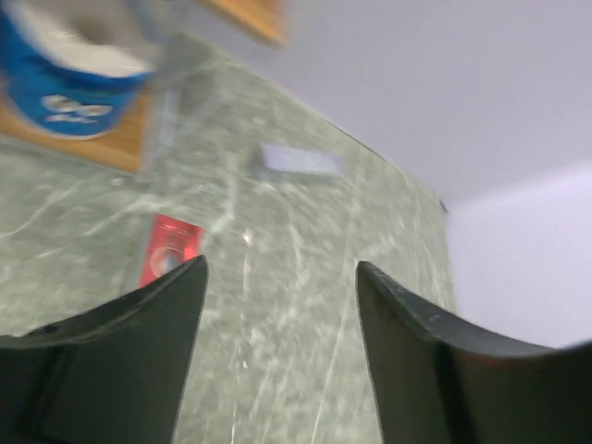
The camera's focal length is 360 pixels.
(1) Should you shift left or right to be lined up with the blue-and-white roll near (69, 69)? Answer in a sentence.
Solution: To line up with the blue-and-white roll near (69, 69), the gripper must shift left.
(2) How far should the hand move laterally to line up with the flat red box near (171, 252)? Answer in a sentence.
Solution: The lateral shift required before the jaws line up with the flat red box near (171, 252) is 12.2 cm to the left.
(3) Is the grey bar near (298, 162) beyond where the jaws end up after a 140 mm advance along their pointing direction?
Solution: yes
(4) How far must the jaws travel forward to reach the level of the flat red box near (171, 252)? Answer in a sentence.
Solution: To be level with the flat red box near (171, 252), the gripper must still advance 13.1 cm.
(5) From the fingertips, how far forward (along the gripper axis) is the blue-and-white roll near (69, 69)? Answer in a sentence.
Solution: Along the gripper's pointing direction, the blue-and-white roll near (69, 69) lies ahead of the fingertips by 18.4 cm.
